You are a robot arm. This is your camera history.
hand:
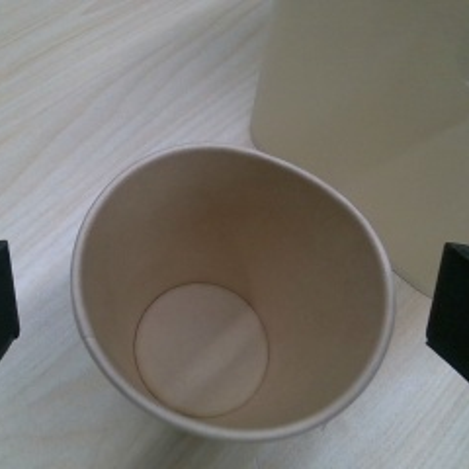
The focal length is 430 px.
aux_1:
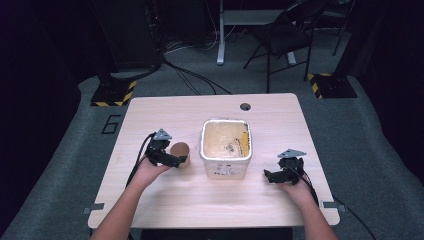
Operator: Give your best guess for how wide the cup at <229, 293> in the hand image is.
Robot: The cup at <229, 293> in the hand image measures 7.4 cm across.
